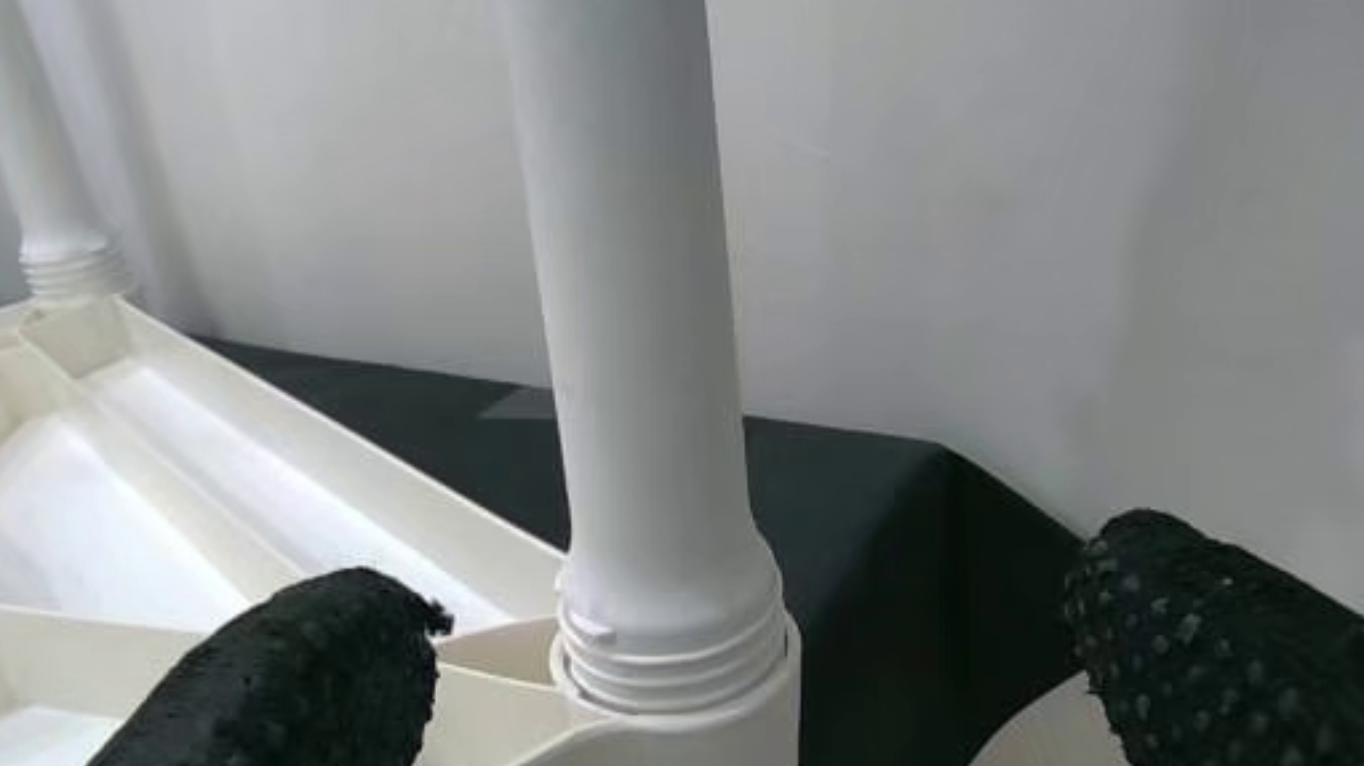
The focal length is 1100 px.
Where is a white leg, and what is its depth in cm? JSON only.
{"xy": [671, 585], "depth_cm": 23.2}
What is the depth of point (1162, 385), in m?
0.379
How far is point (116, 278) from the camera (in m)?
0.601
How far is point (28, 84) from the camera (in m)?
0.574
